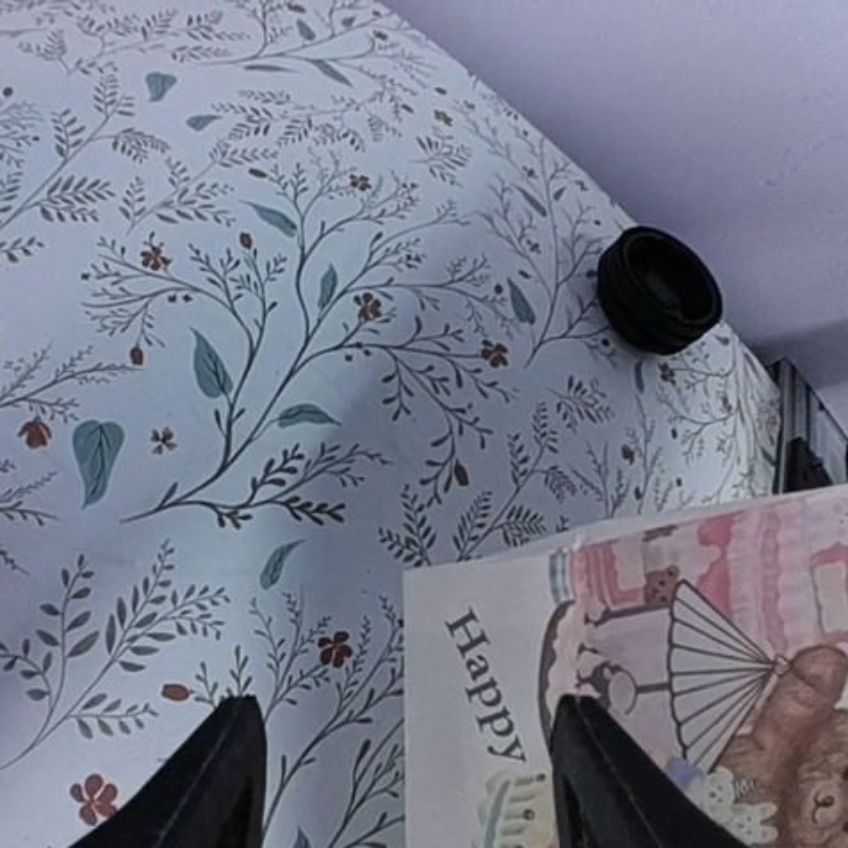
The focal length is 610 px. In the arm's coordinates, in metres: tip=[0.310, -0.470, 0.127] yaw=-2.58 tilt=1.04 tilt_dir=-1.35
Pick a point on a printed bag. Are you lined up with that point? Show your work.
Printed bag: at (782, 645)
Going straight down, the gripper lands at: (238, 718)
Offset right in the picture ≈ 0.085 m
Offset up in the picture ≈ 0.011 m
Picture right, in the arm's axes = (cos(yaw), sin(yaw)) = (cos(-2.58), sin(-2.58)) = (-0.846, -0.533)
Picture up, in the arm's axes = (-sin(yaw), cos(yaw)) = (0.533, -0.846)
Move = offset right × picture right + offset up × picture up = 0.085 × (-0.846, -0.533) + 0.011 × (0.533, -0.846) = (-0.066, -0.055) m
New position = tip + move = (0.310, -0.470) + (-0.066, -0.055) = (0.244, -0.525) m
Length of the move = √((-0.066)² + (-0.055)²) = 0.086 m
Lined up (within 0.02 m)? 0.086 ≥ 0.02, so no
